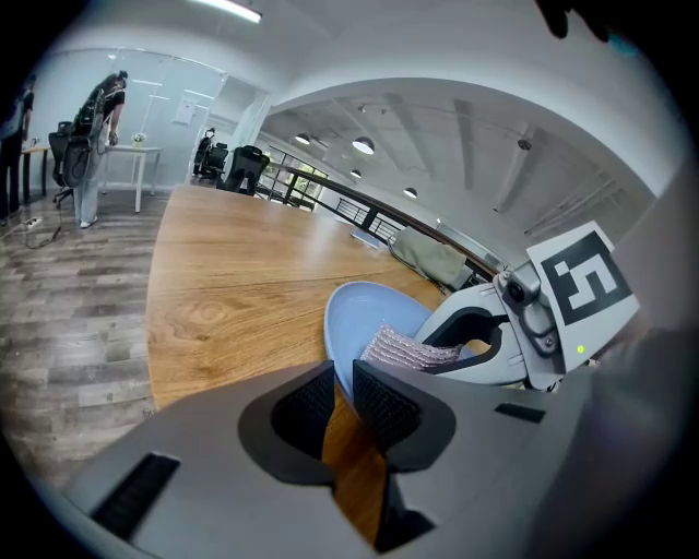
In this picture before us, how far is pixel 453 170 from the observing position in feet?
13.197

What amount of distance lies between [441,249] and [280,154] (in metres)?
6.840

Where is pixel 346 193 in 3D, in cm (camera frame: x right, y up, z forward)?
(0.2, 72.3, 128.9)

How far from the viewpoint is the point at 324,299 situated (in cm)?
22.7

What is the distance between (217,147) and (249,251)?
5.616 m

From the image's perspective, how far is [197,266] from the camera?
6.09 inches

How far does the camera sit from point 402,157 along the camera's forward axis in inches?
188.57

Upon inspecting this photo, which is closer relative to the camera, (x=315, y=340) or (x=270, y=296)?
(x=315, y=340)

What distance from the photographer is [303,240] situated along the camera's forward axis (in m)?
0.387

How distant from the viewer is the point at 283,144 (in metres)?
4.790

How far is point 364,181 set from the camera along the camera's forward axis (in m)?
6.281

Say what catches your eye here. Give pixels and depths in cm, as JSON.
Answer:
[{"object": "plate", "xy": [360, 311], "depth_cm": 21.2}]

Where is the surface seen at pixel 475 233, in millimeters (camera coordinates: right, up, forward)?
(4729, 1712, 5011)

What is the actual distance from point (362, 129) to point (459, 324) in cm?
625.2

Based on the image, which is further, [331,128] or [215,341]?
[331,128]

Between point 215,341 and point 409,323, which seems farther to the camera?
point 409,323

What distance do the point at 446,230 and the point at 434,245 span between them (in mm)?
6434

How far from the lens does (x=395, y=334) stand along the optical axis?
0.135 m
